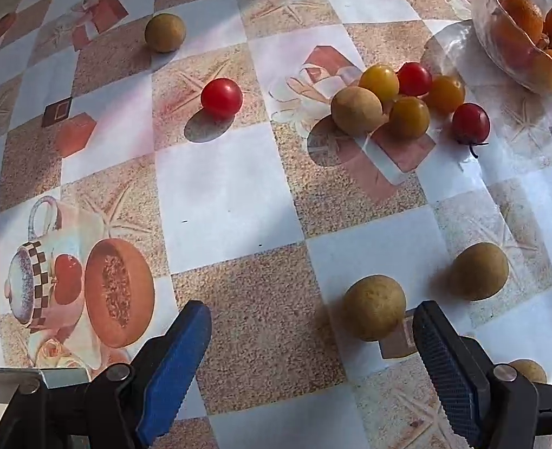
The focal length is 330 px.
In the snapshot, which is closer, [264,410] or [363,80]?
[264,410]

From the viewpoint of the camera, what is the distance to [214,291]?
0.476 ft

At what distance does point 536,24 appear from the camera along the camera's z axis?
12.6 cm

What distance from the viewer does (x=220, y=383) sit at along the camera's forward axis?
13.3 cm

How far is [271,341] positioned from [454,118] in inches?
5.75

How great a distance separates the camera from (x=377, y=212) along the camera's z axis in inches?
5.98

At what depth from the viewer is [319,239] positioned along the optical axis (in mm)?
150

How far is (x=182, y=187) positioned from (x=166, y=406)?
108 millimetres

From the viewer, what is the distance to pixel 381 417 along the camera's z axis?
0.407ft

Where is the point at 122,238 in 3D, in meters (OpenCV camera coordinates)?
(-0.077, 0.007, 0.155)

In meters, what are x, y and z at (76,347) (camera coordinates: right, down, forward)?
(-0.103, 0.062, 0.140)

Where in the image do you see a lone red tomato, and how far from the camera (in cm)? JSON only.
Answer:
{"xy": [222, 97], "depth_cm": 15.8}

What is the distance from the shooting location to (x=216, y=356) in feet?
0.448

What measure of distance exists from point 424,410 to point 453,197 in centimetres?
10.5

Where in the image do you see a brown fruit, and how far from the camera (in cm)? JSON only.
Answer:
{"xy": [165, 32], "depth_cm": 17.4}

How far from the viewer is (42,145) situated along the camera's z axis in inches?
6.99

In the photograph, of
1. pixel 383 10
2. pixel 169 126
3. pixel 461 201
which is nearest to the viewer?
pixel 461 201

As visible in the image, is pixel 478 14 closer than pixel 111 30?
Yes

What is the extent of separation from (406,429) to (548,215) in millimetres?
141
